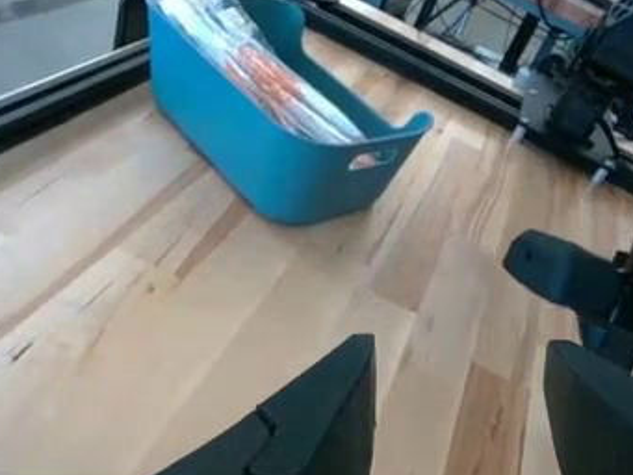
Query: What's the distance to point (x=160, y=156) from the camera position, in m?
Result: That's 0.448 m.
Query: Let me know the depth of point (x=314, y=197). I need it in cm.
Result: Close to 41.0 cm.
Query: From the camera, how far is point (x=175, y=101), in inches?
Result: Maybe 18.2 in.
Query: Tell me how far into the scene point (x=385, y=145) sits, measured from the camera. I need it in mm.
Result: About 409 mm.
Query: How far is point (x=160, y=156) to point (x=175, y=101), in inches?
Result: The distance is about 1.8 in.
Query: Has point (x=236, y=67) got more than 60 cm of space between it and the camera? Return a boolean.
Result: false
